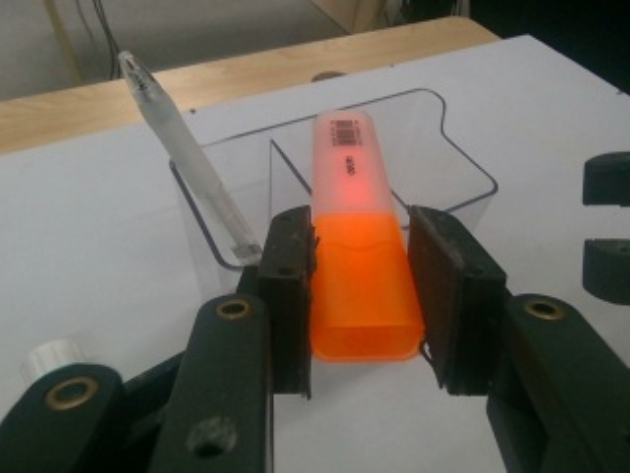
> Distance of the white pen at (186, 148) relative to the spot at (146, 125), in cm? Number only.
20.5
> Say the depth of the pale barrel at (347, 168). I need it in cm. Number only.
11.4
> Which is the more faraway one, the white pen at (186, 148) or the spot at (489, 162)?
spot at (489, 162)
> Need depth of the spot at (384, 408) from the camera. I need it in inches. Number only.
8.2
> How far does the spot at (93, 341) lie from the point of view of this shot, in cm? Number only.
21.7
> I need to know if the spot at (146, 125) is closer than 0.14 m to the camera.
Nope.
